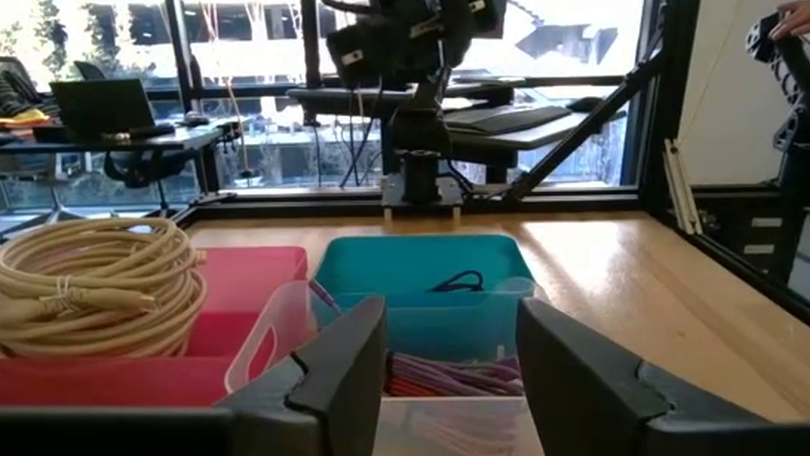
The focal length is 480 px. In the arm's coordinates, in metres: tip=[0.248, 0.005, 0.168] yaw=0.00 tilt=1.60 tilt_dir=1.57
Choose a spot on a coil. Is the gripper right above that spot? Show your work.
Coil: pixel (82, 282)
Spot straight below the gripper: below the picture
Offset right in the picture ≈ -0.231 m
Offset up in the picture ≈ 0.198 m
Picture right, in the arm's axes = (cos(yaw), sin(yaw)) = (cos(0.00), sin(0.00)) = (1.000, 0.000)
Picture up, in the arm's axes = (-sin(yaw), cos(yaw)) = (0.000, 1.000)
Move = offset right * picture right + offset up * picture up = -0.231 * (1.000, 0.000) + 0.198 * (0.000, 1.000) = (-0.231, 0.198) m
Target = tip + move = (0.248, 0.005) + (-0.231, 0.198) = (0.017, 0.203) m
Length of the move = sqrt((-0.231)^2 + 0.198^2) = 0.304 m
Lined up (within 0.02 m)? 0.304 >= 0.02, so no
